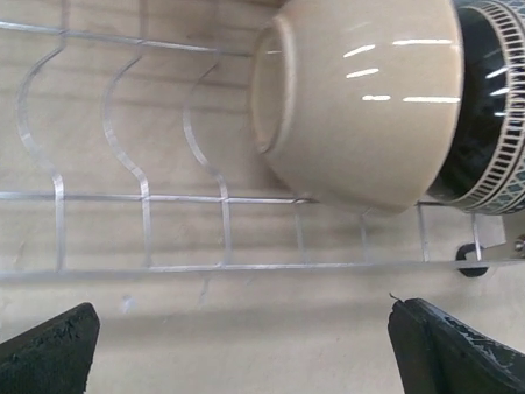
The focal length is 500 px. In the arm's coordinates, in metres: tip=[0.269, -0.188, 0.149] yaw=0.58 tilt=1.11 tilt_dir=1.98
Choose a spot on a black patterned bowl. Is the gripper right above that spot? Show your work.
Black patterned bowl: pixel (524, 72)
Going straight down, the gripper lands at: (180, 331)
Offset right in the picture ≈ 0.120 m
Offset up in the picture ≈ 0.104 m
Picture right, in the arm's axes = (cos(yaw), sin(yaw)) = (cos(0.58), sin(0.58)) = (0.836, 0.548)
Picture up, in the arm's axes = (-sin(yaw), cos(yaw)) = (-0.548, 0.836)
Move = offset right × picture right + offset up × picture up = 0.120 × (0.836, 0.548) + 0.104 × (-0.548, 0.836) = (0.043, 0.153) m
New position = tip + move = (0.269, -0.188) + (0.043, 0.153) = (0.312, -0.035) m
Length of the move = √(0.043² + 0.153²) = 0.159 m
Lined up (within 0.02 m)? 0.159 ≥ 0.02, so no
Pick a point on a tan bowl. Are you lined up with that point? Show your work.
Tan bowl: pixel (360, 55)
Going straight down, the gripper lands at: (180, 331)
Offset right in the picture ≈ 0.042 m
Offset up in the picture ≈ 0.097 m
Picture right, in the arm's axes = (cos(yaw), sin(yaw)) = (cos(0.58), sin(0.58)) = (0.836, 0.548)
Picture up, in the arm's axes = (-sin(yaw), cos(yaw)) = (-0.548, 0.836)
Move = offset right × picture right + offset up × picture up = 0.042 × (0.836, 0.548) + 0.097 × (-0.548, 0.836) = (-0.018, 0.104) m
New position = tip + move = (0.269, -0.188) + (-0.018, 0.104) = (0.251, -0.084) m
Length of the move = √((-0.018)² + 0.104²) = 0.106 m
Lined up (within 0.02 m)? 0.106 ≥ 0.02, so no
